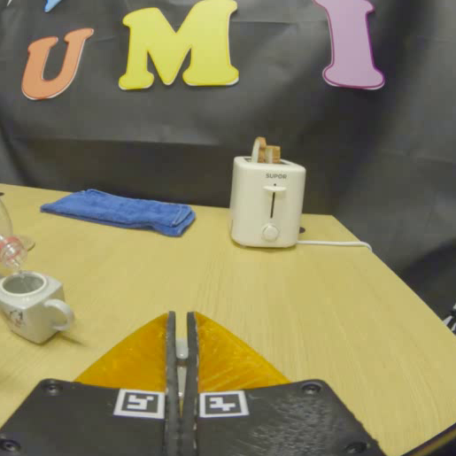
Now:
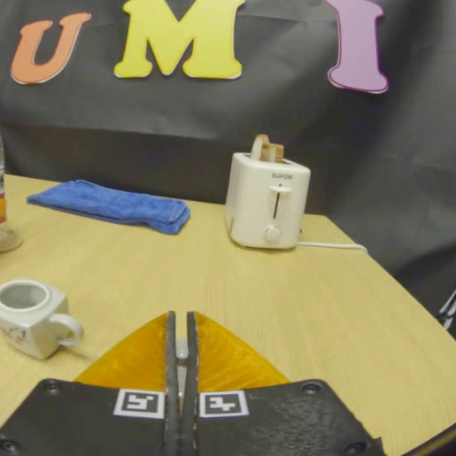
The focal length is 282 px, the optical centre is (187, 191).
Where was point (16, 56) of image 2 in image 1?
[25, 72]
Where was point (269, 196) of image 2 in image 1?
[264, 195]
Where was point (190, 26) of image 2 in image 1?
[187, 35]
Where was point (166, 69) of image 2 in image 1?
[166, 79]
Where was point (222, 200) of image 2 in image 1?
[227, 203]
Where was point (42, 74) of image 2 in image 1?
[52, 90]
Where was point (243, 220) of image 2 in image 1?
[242, 221]
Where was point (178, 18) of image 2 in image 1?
[175, 28]
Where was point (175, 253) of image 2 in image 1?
[177, 255]
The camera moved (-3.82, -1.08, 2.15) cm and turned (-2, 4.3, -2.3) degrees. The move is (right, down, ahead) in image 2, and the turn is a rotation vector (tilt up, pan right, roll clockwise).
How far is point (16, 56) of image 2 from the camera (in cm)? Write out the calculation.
Same point in image 1: (25, 72)
Lens distortion: too large to triangulate
Estimated depth ≈ 77.6 cm
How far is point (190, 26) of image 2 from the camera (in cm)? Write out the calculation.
Same point in image 1: (187, 35)
Lens distortion: too large to triangulate
Estimated depth ≈ 62.8 cm
